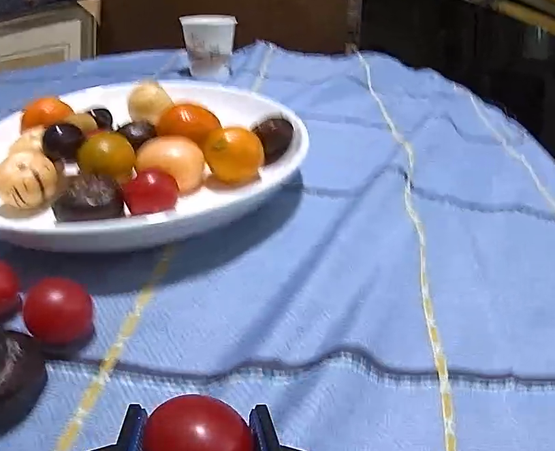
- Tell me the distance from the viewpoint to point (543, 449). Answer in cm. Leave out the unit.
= 13.7
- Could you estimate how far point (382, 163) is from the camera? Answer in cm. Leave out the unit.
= 32.9
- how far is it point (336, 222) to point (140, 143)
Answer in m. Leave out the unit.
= 0.151
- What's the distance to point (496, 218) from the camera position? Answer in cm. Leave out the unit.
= 29.0
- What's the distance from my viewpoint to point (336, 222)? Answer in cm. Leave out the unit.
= 25.6
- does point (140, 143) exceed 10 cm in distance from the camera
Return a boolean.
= True
